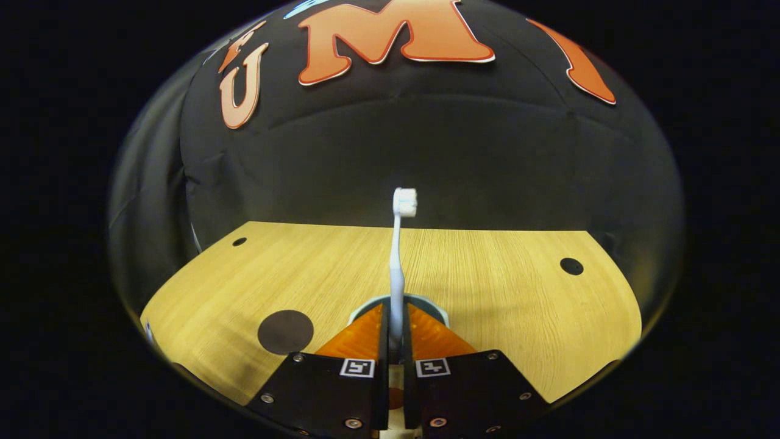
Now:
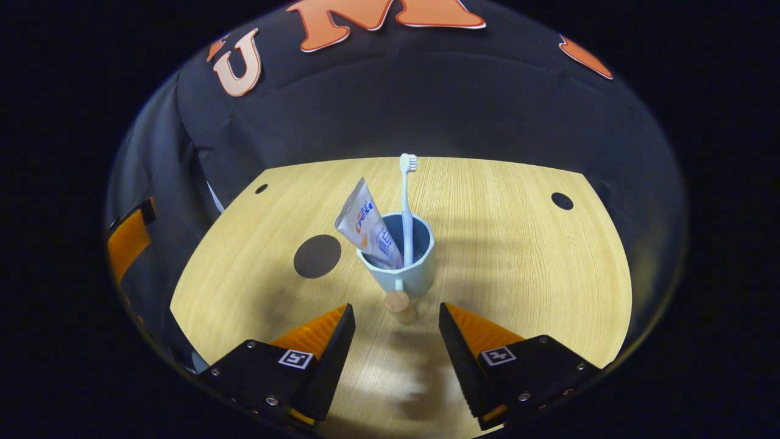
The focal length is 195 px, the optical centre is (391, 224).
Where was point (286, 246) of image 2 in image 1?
[252, 313]
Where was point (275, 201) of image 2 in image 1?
[250, 260]
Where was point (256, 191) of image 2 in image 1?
[233, 243]
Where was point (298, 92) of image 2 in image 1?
[291, 140]
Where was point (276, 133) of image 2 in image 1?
[263, 183]
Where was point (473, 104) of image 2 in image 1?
[477, 165]
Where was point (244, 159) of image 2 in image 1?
[228, 204]
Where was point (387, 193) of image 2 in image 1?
[374, 271]
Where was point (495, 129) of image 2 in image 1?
[499, 193]
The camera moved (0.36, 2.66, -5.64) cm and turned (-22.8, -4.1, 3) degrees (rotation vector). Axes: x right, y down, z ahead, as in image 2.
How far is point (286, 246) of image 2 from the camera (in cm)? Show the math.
In image 1: (252, 313)
Lens distortion: too large to triangulate
Depth ≈ 35.8 cm
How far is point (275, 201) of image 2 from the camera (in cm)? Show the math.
In image 1: (250, 260)
Lens distortion: too large to triangulate
Depth ≈ 48.0 cm
